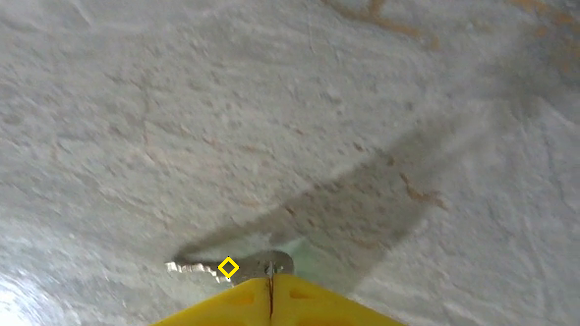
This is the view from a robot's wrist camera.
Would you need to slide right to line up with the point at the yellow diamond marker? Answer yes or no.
No

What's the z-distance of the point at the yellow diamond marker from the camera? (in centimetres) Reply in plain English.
Its depth is about 12cm.

